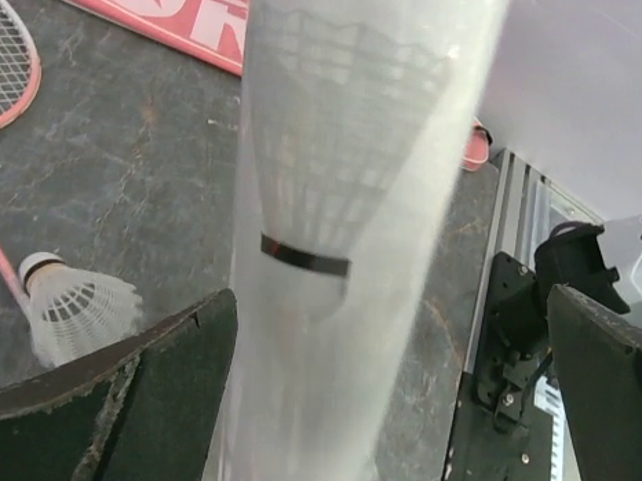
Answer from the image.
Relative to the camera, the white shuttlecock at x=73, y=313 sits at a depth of 14.0 in.
